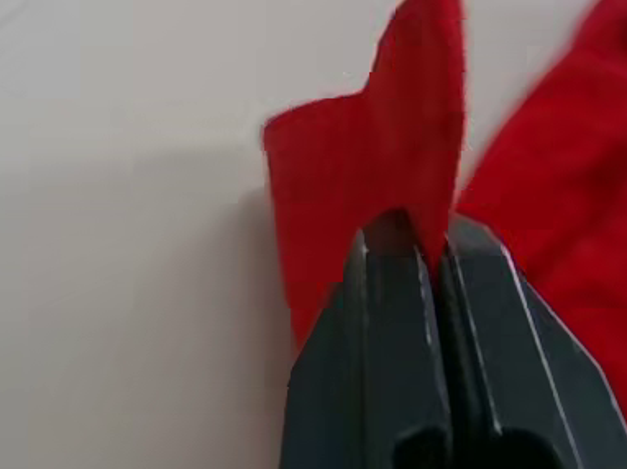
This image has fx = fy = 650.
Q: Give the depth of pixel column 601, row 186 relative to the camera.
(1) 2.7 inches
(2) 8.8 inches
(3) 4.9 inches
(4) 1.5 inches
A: 2
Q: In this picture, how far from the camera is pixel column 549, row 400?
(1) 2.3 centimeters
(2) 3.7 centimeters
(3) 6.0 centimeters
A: 3
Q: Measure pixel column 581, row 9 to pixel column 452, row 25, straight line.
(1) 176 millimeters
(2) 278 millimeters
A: 2
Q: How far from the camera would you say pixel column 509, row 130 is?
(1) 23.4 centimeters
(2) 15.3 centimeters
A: 1
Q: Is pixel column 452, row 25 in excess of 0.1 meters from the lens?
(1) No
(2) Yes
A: 1
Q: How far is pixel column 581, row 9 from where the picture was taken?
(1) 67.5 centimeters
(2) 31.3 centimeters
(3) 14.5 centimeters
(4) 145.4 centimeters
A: 2
